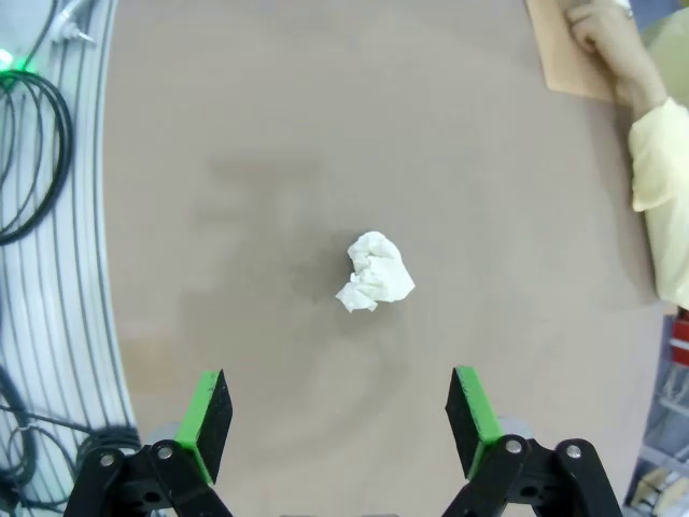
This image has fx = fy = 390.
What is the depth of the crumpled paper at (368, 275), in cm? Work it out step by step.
Actual size: about 4.6 cm
Edge pixels: (353, 243), (381, 302)
Size in pixels = sqrt((381 - 353)^2 + (302 - 243)^2) = 65 px
Depth = focal length * actual size / size in pixels = 390 * 4.6 / 65 = 27.6 cm
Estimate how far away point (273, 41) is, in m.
0.265
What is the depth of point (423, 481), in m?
0.327
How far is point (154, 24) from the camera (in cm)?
24.3
